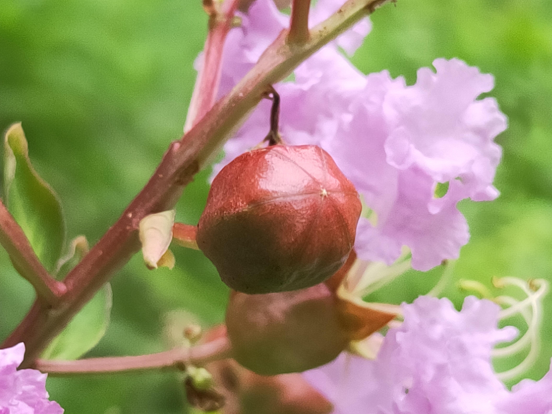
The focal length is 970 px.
Prompt: Tell me how far into the scene the seed capsule stem at pixel 273,118 sits, measured from the camera. Reply in plain English.
Response: It's roughly 5.4 centimeters from the lens.

Prompt: In this picture, how far from the camera is the white curly stamen filament at pixel 530,319? Reply in plain English.
Response: That's 6.9 centimeters.

Prompt: Tell me how far it is between the seed capsule stem at pixel 273,118 and the red seed capsule at pixel 278,219. Reply in plain English.
Response: Roughly 0.7 centimeters.

Prompt: How far is the reddish brown branch at pixel 141,360 from me, looking through this camera? Reply in plain English.
Response: 6.3 centimeters or so.

Prompt: Give me the depth of pixel 317,208. Reply in plain English.
Response: Roughly 5.1 centimeters.

